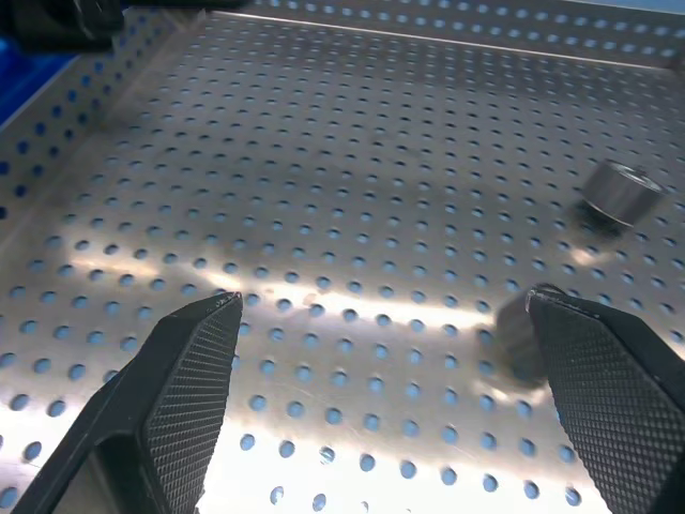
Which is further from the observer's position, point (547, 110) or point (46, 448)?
point (547, 110)

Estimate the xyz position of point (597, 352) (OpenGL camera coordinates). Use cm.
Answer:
(4.7, -1.7, -7.6)

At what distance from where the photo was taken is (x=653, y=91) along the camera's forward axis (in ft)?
1.255

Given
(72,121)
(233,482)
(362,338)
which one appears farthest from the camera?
(72,121)

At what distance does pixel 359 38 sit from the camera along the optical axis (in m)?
0.399

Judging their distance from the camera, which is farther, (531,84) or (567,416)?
(531,84)

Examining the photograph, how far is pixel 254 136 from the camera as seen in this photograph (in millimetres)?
303

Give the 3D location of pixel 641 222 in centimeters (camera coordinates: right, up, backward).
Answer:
(20.4, 2.4, -27.9)

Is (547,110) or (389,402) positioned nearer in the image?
(389,402)

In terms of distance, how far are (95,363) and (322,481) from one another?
0.117 meters

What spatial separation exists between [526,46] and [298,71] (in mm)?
229

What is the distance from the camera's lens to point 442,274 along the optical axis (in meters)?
0.240

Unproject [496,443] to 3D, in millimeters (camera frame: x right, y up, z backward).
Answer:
(71, -84, -188)

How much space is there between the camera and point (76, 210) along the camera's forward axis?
0.251 m

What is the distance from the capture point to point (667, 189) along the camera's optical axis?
0.995ft

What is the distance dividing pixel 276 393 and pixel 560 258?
0.606 ft

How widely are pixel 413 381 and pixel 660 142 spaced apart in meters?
0.304

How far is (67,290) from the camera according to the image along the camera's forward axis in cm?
21.7

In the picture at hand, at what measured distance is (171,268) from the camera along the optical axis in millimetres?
228

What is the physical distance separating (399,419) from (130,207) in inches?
7.75

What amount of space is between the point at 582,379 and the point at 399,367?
13.1 cm

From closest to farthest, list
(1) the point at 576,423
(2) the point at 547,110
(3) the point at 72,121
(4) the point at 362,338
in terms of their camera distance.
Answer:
(1) the point at 576,423, (4) the point at 362,338, (3) the point at 72,121, (2) the point at 547,110

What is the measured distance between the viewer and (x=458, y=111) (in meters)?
0.340
